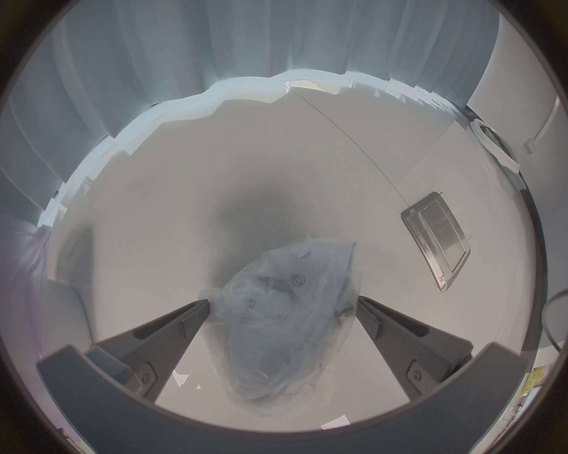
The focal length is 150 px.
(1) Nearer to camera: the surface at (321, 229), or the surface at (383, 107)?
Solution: surface at (321, 229)
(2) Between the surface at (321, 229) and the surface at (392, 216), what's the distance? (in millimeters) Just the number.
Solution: 97
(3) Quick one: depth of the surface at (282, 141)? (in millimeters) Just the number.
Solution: 214
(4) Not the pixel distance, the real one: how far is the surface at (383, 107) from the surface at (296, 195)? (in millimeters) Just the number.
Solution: 387
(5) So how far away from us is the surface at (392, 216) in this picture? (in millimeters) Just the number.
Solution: 166
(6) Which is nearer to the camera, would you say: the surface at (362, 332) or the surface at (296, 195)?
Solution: surface at (362, 332)
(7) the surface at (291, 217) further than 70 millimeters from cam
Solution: Yes
